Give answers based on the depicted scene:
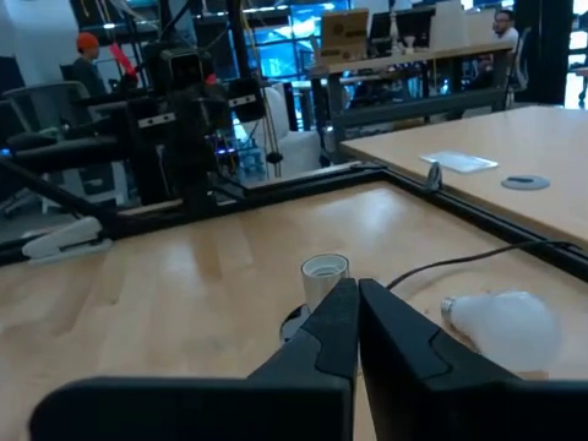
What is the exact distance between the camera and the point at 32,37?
425.9cm

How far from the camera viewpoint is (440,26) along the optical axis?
2.383 m

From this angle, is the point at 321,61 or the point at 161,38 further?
the point at 321,61

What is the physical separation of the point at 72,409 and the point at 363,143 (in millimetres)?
1188

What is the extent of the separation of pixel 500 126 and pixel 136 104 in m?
1.053

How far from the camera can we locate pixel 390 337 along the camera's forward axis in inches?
2.78

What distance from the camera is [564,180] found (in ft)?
2.158

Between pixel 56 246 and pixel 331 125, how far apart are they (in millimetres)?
2097

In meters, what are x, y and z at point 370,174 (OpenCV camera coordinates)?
(0.159, -0.095, 0.815)

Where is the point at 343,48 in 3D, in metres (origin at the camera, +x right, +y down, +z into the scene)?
(0.296, -1.019, 2.334)

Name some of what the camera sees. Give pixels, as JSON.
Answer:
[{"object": "socket", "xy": [324, 284]}]

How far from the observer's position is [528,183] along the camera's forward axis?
66.5 centimetres

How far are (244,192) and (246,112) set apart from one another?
0.787 ft

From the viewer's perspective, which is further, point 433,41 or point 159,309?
point 433,41

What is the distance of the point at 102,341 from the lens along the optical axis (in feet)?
1.410

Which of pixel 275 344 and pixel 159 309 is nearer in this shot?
pixel 275 344

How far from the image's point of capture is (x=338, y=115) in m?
2.476

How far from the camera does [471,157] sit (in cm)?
87.3
